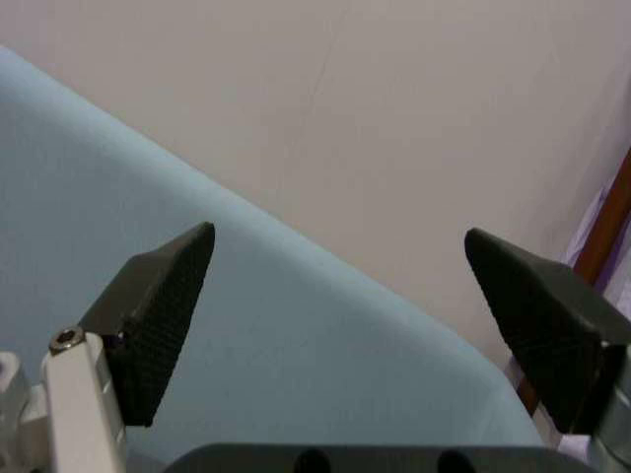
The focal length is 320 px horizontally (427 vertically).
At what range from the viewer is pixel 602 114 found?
81.2 cm

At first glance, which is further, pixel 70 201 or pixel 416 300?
pixel 416 300

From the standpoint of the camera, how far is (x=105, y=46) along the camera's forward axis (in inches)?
22.62

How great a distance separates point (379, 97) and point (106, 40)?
1.745 ft

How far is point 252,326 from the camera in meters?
0.626

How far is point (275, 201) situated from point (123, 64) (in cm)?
34.0

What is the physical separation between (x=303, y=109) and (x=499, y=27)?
47.1cm

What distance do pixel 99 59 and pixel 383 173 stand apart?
585 mm

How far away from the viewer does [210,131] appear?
636 mm

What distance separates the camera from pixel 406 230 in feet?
2.504

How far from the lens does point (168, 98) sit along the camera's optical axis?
60.3 cm

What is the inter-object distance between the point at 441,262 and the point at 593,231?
449 millimetres

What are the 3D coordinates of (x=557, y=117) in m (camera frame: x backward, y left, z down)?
(-0.786, -0.607, -0.225)

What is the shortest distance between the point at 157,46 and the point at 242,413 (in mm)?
555

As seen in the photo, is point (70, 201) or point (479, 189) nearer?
point (70, 201)

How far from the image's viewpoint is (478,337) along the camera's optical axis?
2.760 ft

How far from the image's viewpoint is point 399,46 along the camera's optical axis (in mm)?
681

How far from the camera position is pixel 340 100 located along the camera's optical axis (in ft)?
2.234

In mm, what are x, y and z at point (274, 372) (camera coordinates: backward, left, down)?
(-647, 78, 204)

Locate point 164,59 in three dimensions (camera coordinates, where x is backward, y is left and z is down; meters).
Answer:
(-0.591, 0.277, -0.250)

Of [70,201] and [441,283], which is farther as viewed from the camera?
[441,283]
